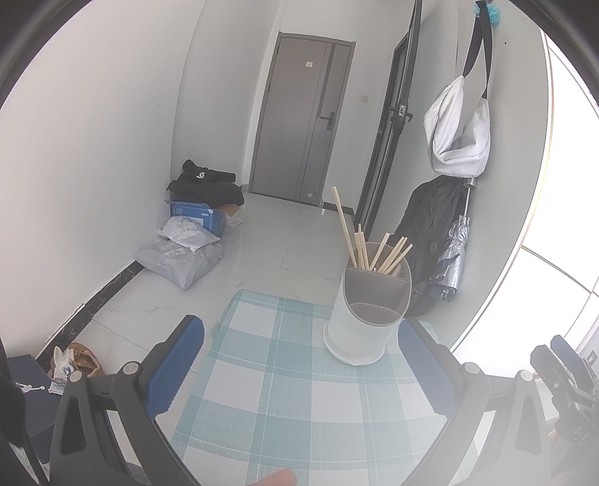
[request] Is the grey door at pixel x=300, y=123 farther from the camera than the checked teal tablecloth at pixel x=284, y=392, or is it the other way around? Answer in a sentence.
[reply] My answer is the grey door.
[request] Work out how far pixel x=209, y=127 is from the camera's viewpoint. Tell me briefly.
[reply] 138.9cm.
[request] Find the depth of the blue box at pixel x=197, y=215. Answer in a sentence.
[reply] The camera is 122.0cm from the blue box at pixel x=197, y=215.
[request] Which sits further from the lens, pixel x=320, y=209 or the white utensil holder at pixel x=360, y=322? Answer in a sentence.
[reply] It would be pixel x=320, y=209.
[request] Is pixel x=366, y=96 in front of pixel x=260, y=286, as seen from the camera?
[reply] no
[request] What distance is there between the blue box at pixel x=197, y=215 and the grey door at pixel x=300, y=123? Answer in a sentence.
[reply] It's about 160.2cm.
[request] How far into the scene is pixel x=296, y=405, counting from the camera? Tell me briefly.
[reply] Roughly 26.4cm from the viewpoint.
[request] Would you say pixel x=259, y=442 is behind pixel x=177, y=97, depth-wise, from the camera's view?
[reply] no
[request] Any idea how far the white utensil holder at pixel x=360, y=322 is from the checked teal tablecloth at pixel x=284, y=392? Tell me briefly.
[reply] 14.4cm
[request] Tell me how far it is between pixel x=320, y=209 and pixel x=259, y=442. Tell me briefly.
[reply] Straight line: 244.2cm.
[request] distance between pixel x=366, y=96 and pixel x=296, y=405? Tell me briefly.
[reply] Around 255.8cm.
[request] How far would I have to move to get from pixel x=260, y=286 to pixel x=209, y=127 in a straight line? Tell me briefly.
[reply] 120.2cm or so.
